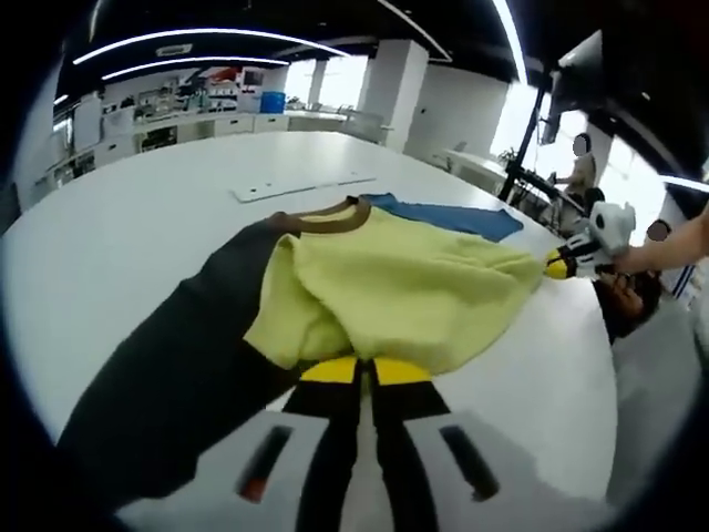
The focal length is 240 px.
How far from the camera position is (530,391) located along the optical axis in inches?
5.46

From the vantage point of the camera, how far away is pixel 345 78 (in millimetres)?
4422

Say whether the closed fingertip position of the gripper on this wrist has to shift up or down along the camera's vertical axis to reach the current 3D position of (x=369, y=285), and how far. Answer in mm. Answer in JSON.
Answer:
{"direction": "up", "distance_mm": 32}

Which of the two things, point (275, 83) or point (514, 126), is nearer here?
point (514, 126)

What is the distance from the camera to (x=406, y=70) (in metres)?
3.07

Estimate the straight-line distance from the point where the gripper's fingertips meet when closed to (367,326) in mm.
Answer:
19

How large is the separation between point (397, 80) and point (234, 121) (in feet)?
10.09

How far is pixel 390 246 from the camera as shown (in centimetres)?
25.1

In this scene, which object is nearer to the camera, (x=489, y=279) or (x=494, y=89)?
(x=489, y=279)

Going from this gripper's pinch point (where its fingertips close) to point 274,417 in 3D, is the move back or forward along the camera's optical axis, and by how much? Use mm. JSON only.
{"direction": "back", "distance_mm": 63}

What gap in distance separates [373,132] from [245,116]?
5.019ft

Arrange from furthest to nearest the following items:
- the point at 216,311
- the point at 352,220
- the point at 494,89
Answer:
the point at 494,89, the point at 352,220, the point at 216,311

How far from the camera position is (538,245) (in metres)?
0.43

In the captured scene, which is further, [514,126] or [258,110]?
[514,126]

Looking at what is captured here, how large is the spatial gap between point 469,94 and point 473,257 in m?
5.05

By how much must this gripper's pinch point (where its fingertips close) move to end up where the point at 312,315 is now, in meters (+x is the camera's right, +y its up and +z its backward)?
(-0.030, 0.015, -0.021)

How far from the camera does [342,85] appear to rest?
4.54m

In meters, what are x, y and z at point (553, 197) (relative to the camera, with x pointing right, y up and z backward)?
(0.747, 0.245, -0.668)

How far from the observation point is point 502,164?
325.4cm

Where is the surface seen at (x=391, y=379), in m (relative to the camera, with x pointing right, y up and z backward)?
(0.012, -0.053, -0.094)

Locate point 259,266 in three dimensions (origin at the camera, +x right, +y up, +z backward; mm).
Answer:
(-88, -5, -184)

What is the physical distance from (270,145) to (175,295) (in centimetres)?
57.5

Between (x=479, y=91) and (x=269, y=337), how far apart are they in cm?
524.9

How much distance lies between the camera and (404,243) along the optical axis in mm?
268

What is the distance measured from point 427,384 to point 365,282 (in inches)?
3.79

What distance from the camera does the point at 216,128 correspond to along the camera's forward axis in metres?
1.51

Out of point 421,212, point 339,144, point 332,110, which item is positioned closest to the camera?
point 421,212
